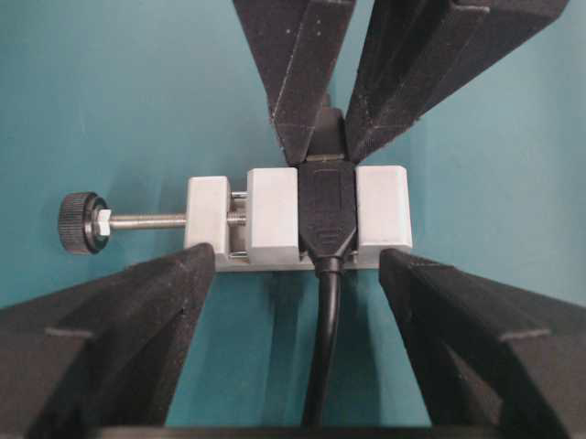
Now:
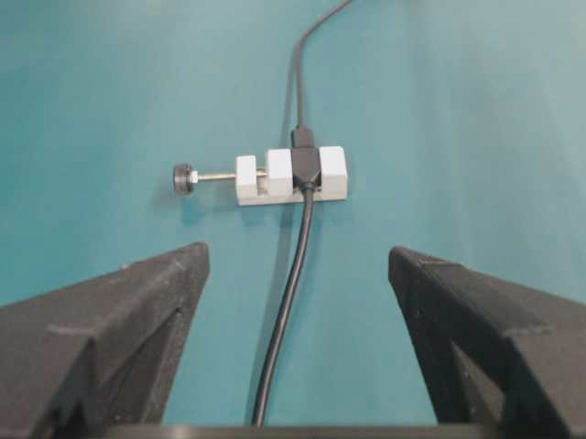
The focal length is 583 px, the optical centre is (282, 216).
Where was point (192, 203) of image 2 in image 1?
[109, 259]
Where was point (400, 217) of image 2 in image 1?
hidden
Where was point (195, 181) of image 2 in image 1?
[105, 232]
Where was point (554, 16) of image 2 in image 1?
out of view
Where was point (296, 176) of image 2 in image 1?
[306, 243]
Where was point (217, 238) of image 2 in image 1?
hidden
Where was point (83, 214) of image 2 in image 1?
out of view
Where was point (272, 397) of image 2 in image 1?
out of view
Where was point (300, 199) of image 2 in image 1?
[314, 266]
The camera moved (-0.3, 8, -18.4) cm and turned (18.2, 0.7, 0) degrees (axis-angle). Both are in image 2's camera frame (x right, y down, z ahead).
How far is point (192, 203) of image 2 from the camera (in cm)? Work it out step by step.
In image 1: (109, 259)
Lens distortion: small
With the camera's turn undone = (109, 259) rotated by (-18.2, -0.7, 0) degrees = (87, 457)
Disparity in y = 457 - 203 = 254 px
Pixels from centre = 457 - 216 = 241 px
Depth = (focal length × move down - pixels from centre × move ahead) / disparity = (583 × 8 - 241 × (-18.4)) / 254 = (4664 - (-4434.4)) / 254 = 9098.4 / 254 = 35.8 cm
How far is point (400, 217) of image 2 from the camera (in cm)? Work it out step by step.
In image 1: hidden, so can't triangulate
Estimated depth ≈ 34.4 cm
